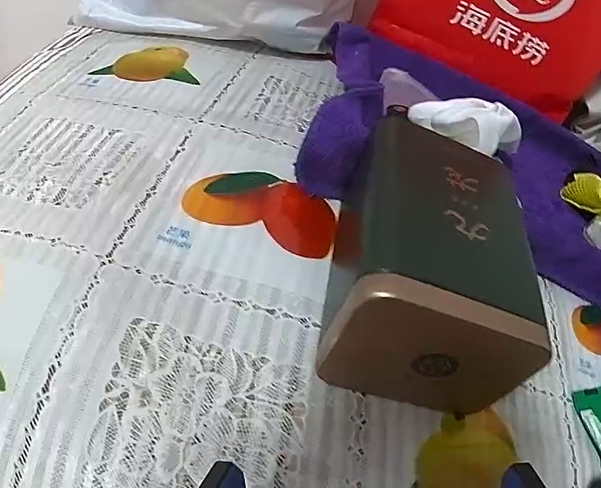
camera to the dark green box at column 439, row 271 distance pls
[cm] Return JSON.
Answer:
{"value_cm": 14.8}
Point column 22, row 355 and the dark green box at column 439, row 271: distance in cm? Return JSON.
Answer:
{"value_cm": 16.2}
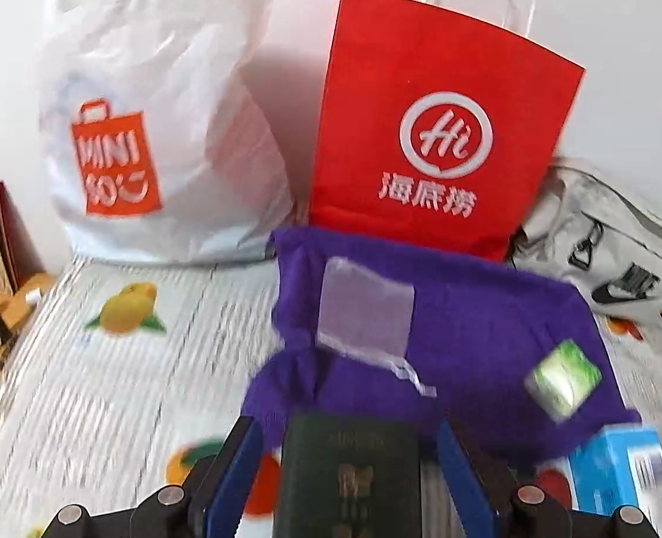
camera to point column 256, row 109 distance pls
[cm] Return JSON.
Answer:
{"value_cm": 29.1}
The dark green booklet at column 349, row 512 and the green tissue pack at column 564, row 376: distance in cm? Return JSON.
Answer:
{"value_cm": 24.3}
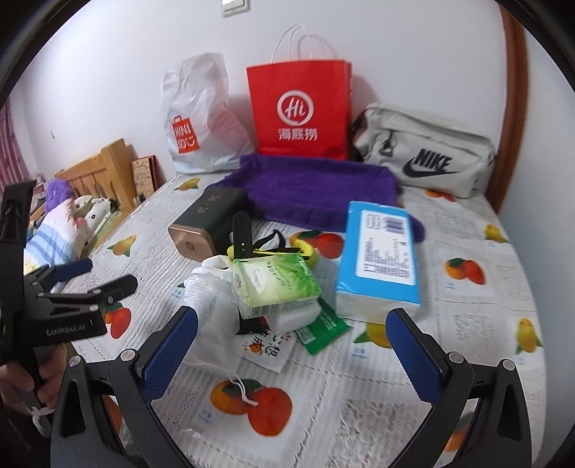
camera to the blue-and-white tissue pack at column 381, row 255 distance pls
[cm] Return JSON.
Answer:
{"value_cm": 23.0}
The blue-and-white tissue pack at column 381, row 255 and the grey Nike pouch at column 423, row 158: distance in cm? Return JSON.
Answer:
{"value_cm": 32.2}
